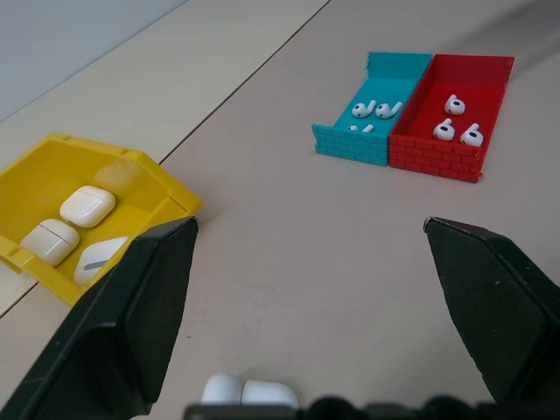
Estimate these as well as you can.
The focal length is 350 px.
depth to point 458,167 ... 26.2 centimetres
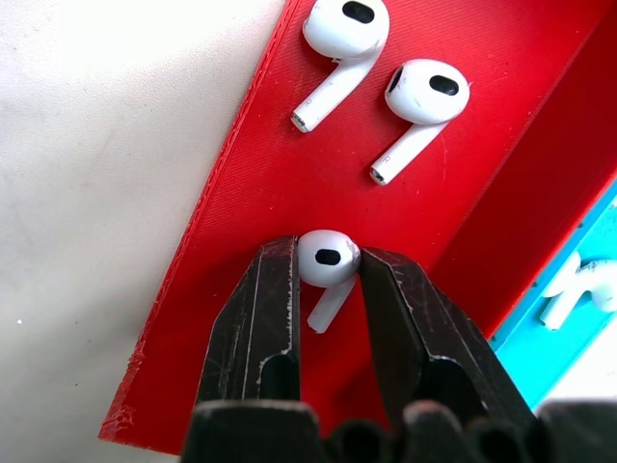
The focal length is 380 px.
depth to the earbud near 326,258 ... 9.4 centimetres
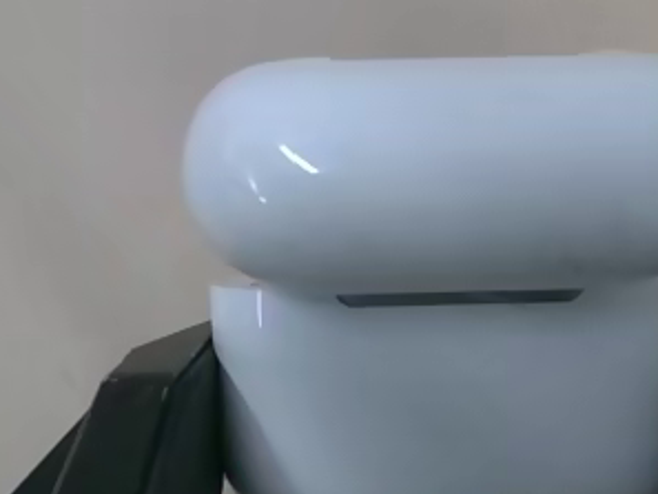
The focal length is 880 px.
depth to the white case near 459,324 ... 7.9 centimetres
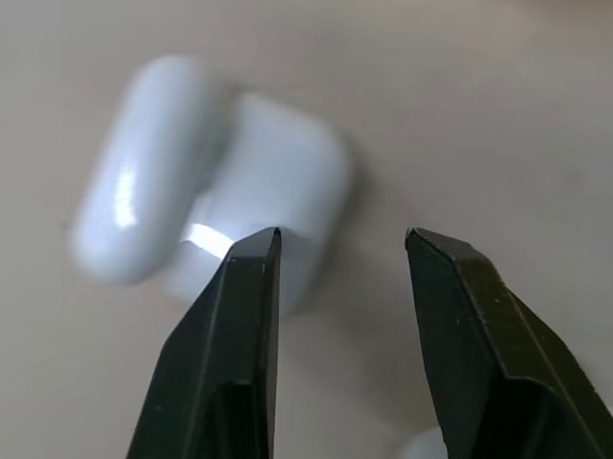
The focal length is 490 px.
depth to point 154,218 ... 9.7 centimetres
